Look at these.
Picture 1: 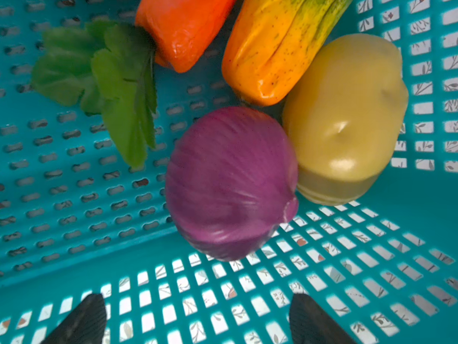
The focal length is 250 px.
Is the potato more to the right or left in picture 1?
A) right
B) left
A)
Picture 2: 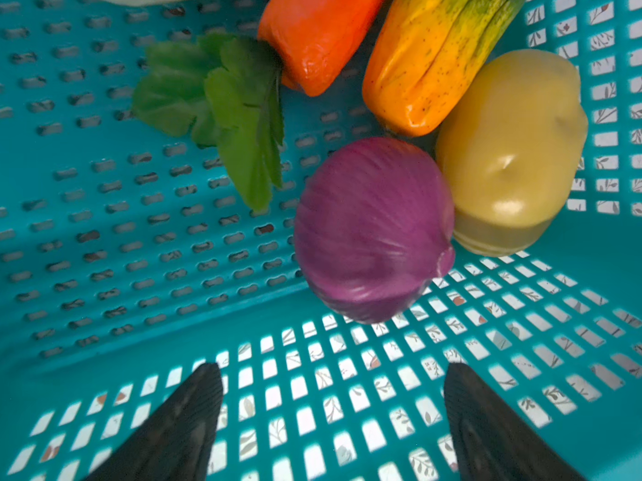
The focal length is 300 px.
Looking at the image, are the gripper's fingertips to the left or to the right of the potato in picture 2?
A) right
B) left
B)
